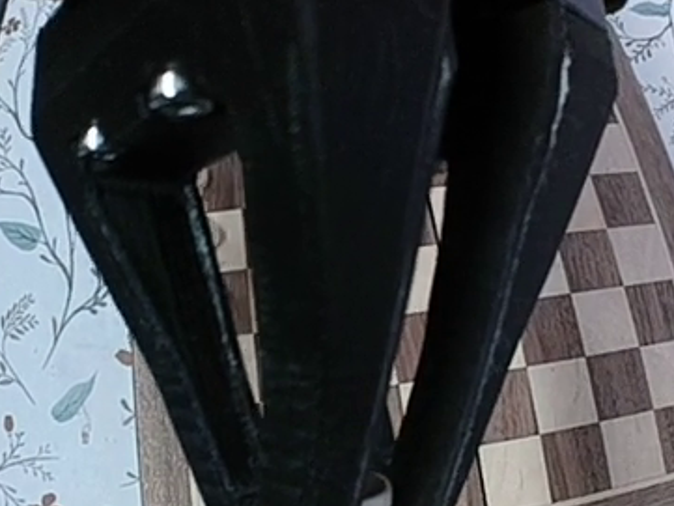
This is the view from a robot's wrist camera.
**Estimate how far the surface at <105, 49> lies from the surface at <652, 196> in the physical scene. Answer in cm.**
The straight-line distance between the surface at <652, 196> and the surface at <105, 49> is 30.5 centimeters.

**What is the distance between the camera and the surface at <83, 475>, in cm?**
The camera sees the surface at <83, 475> at a depth of 27.0 centimeters.

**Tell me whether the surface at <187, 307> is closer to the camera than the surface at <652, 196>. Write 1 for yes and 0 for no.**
1

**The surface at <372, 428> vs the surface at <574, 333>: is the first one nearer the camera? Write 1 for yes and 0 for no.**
1

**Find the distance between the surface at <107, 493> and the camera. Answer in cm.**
The distance between the lens and the surface at <107, 493> is 26.7 centimeters.

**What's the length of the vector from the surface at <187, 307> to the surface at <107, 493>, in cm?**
The distance from the surface at <187, 307> to the surface at <107, 493> is 22.9 centimeters.

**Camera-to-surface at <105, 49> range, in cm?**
Measured from the camera, the surface at <105, 49> is 7.1 centimeters away.

